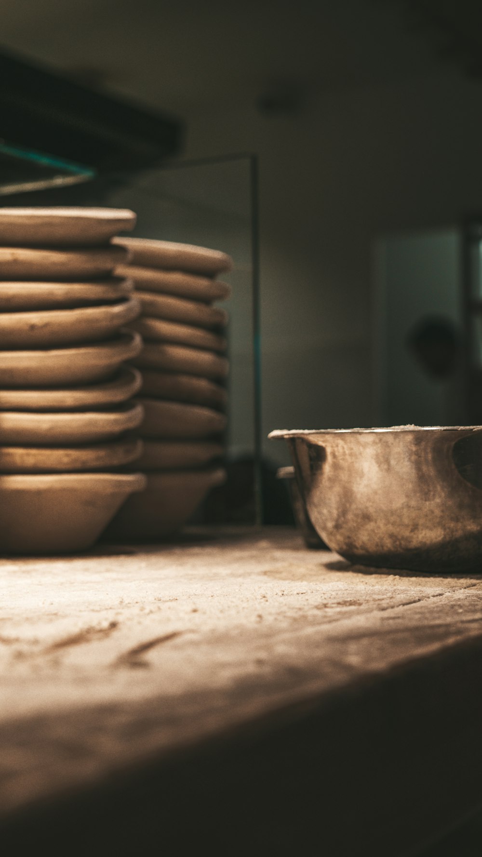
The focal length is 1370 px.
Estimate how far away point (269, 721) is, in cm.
71.8
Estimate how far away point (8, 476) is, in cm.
115.3
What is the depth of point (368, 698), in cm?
76.0
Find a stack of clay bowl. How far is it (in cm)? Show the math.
Location: (178, 381)
Endpoints: (170, 533), (182, 245)
Size in the image = √((182 − 170)² + (533 − 245)²) = 288 px
Real size ≈ 27.0 cm
Distance = focal length × real size / size in the image = 1370 × 27.0 / 288 = 128.4 cm
